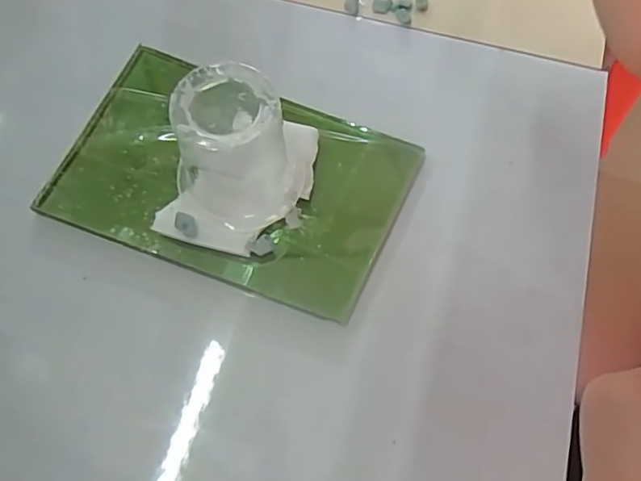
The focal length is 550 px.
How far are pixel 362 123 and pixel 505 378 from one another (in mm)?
92

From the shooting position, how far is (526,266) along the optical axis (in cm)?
16.4

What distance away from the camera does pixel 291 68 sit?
0.634 ft

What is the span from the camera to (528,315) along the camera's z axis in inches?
6.25

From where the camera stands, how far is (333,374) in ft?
0.50

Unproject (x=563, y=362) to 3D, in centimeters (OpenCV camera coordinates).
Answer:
(6.8, 3.4, 15.2)

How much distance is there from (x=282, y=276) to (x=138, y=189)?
5.3cm

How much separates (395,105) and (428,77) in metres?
0.02

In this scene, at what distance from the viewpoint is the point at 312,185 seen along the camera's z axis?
0.553 feet

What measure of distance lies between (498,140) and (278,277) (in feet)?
0.28

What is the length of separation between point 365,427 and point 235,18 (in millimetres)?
150

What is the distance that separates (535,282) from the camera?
16.2 cm

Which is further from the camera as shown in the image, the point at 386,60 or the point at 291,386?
the point at 386,60

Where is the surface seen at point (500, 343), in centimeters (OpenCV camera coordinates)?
(5.1, 2.9, 15.6)

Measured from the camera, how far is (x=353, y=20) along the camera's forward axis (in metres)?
0.20

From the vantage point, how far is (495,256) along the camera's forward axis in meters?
0.17

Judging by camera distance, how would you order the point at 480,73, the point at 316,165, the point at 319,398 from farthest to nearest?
the point at 480,73 > the point at 316,165 > the point at 319,398

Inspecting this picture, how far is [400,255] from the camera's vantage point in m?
0.17

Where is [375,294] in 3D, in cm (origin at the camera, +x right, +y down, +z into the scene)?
(1.6, 1.6, 16.0)

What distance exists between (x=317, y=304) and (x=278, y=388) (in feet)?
0.08

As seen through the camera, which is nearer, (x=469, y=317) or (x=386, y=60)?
(x=469, y=317)

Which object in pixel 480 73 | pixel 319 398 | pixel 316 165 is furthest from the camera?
pixel 480 73

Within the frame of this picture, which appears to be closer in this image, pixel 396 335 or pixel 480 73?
pixel 396 335
